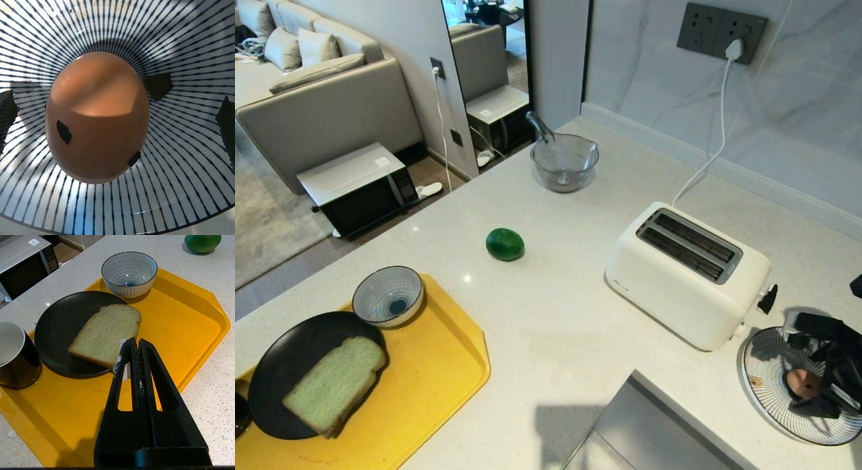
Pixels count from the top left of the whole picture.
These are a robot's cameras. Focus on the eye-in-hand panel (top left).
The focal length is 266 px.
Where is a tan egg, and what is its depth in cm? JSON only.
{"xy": [97, 116], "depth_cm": 9.8}
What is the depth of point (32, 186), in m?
0.160
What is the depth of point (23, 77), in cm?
13.2
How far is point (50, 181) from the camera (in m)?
0.162
